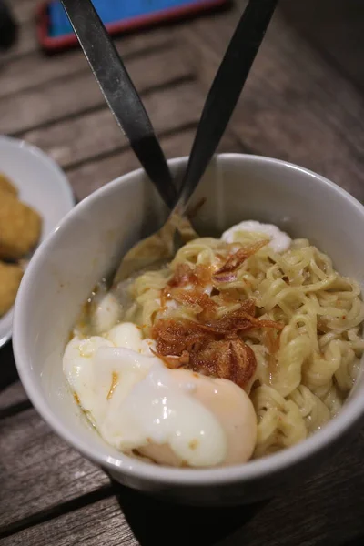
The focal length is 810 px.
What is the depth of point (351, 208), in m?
0.313
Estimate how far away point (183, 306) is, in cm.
32.2
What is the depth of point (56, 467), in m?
0.338
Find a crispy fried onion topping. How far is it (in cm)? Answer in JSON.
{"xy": [208, 327], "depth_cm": 31.1}
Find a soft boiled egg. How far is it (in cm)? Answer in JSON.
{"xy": [157, 403], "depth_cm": 28.0}
